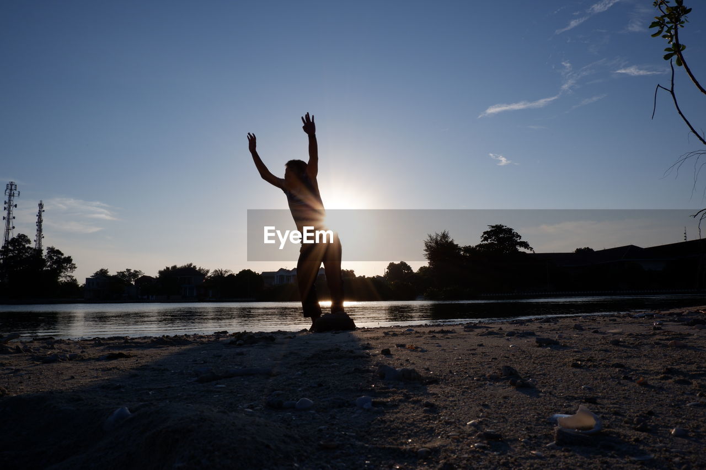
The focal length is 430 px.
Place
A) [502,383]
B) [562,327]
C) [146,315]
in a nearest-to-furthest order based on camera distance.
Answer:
1. [502,383]
2. [562,327]
3. [146,315]

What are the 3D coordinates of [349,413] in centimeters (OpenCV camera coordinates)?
(-2, 102, 245)

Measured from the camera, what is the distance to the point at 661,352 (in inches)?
162

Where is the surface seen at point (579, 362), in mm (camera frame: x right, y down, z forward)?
(1891, 1066, 3561)

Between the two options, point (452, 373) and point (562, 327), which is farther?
point (562, 327)

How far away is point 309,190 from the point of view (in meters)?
7.68

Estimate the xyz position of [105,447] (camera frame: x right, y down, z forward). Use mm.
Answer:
(-1107, 950, 1912)

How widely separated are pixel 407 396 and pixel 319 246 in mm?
4981

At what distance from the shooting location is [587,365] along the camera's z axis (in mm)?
3514

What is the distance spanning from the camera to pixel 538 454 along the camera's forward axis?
1.86 meters

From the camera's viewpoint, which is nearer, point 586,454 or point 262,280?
point 586,454

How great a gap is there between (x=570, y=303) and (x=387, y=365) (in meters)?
24.5

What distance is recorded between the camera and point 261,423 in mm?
2023

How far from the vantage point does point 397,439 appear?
6.74 feet

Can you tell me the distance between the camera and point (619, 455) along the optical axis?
1.83 metres

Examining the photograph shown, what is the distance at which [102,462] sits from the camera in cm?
181

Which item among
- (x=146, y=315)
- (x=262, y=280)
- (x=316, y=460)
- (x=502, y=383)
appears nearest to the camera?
(x=316, y=460)

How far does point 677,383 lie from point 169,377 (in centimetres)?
386

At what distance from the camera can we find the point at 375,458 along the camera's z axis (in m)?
1.85

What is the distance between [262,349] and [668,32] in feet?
15.9

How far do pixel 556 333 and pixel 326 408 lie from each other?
4791 millimetres

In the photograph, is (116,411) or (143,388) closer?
(116,411)

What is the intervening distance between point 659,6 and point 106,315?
851 inches
